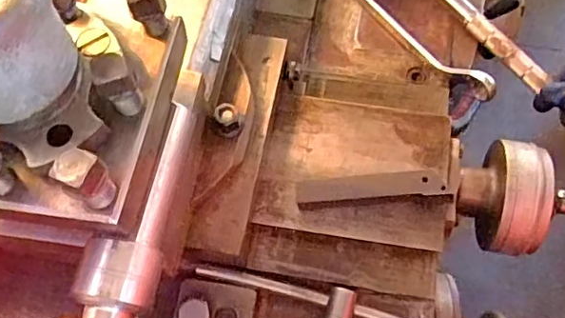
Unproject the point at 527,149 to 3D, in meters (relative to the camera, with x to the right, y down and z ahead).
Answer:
(0.195, -0.008, 0.432)

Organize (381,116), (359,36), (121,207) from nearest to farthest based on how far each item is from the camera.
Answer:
(121,207), (381,116), (359,36)

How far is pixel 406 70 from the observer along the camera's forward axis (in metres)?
0.511

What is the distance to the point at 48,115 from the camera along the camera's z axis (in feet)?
0.954

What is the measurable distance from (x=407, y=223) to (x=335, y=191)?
0.210 feet

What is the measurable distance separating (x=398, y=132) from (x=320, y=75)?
0.312 feet

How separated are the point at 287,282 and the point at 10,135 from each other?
0.772ft

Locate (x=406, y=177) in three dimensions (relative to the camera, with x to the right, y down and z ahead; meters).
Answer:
(0.095, 0.014, 0.420)

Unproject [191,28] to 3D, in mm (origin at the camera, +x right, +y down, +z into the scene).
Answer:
(-69, -100, 423)

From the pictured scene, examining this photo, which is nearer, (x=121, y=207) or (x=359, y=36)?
(x=121, y=207)

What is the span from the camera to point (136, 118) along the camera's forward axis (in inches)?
11.88

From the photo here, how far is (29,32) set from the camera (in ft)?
0.817

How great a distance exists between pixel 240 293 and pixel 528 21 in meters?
1.016

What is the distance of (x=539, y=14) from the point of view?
1164 millimetres

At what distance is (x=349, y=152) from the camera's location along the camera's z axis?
1.520ft

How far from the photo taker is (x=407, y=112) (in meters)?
0.470

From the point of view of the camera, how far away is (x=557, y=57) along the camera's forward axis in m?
1.221

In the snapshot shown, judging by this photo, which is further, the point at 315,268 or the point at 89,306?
the point at 315,268

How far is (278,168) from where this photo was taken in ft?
1.514

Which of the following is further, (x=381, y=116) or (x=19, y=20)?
(x=381, y=116)

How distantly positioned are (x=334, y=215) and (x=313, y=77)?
0.137 metres

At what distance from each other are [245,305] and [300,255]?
0.188ft

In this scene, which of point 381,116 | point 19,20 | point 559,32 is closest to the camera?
point 19,20
